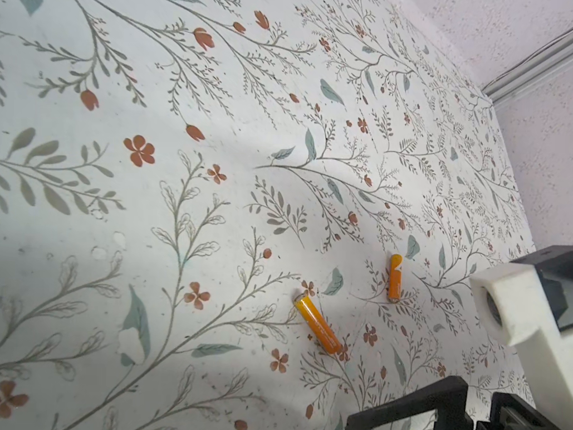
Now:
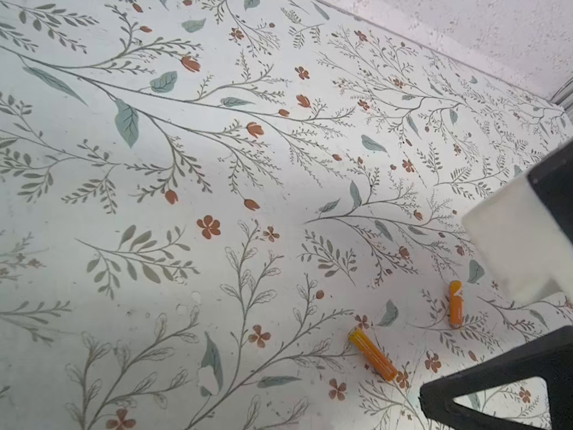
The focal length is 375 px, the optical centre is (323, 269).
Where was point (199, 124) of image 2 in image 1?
[132, 11]
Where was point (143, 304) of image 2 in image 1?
[43, 240]
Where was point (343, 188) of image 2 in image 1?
[299, 136]
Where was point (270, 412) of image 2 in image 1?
[205, 385]
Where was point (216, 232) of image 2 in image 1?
[149, 159]
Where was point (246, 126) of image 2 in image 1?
[194, 32]
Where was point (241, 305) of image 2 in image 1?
[177, 256]
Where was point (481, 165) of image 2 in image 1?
[425, 140]
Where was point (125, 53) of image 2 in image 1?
out of view
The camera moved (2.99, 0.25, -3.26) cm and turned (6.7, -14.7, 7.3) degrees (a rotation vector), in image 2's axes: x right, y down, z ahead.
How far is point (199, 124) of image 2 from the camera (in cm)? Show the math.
Same point in image 1: (132, 11)
Lens distortion: small, but non-square pixels can throw off triangulation
Depth ≈ 29.3 cm
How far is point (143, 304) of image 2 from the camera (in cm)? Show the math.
Same point in image 1: (43, 240)
Lens distortion: small
Without the rotation = (43, 240) rotated by (-6.7, 14.7, -7.3) degrees = (172, 310)
Disparity in x = 172 - 143 = 29 px
Pixels from centre = 172 - 323 = -151 px
Depth = (focal length * move right - pixels from centre * move ahead) / disparity = (375 * 2.99 - (-151) * (-3.26)) / 29 = (1121.25 - 492.26) / 29 = 628.99 / 29 = 21.7 cm
